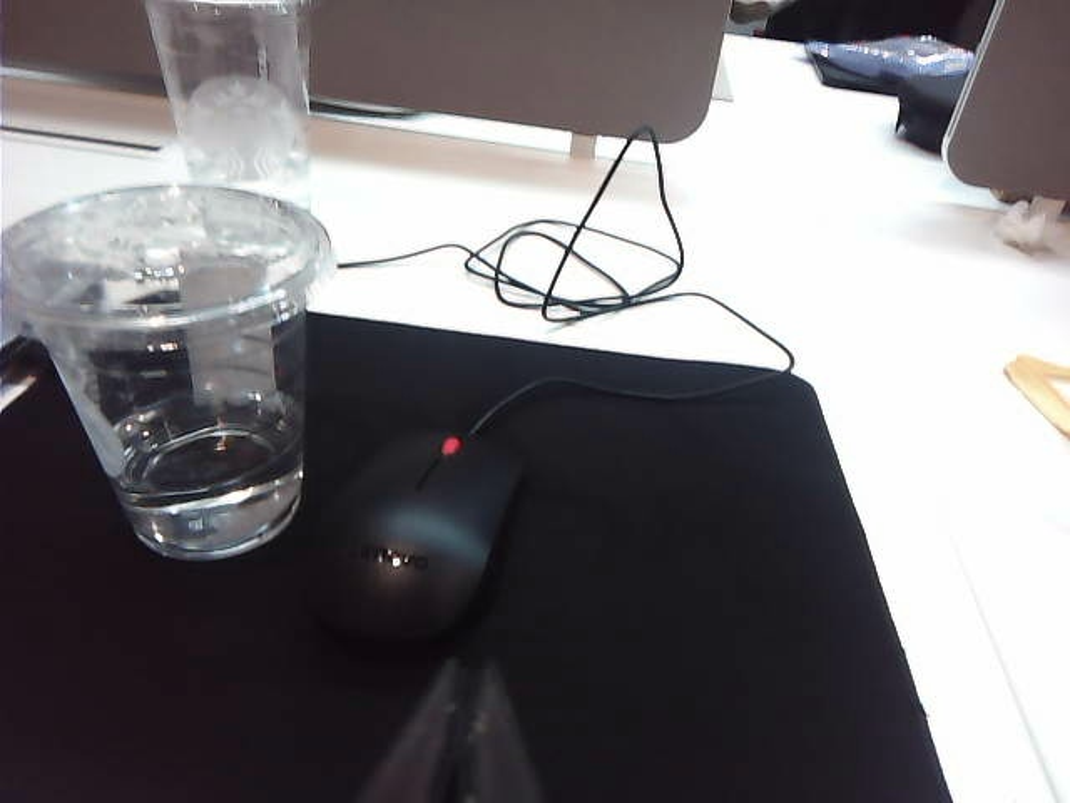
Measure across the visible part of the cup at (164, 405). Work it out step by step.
Real span ≈ 12.4 cm
Opposite edges: (164, 186), (164, 554)
Span in the image = 554 − 186 = 368 px
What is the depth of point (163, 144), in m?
0.606
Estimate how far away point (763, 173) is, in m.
0.690
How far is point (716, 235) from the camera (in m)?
0.561
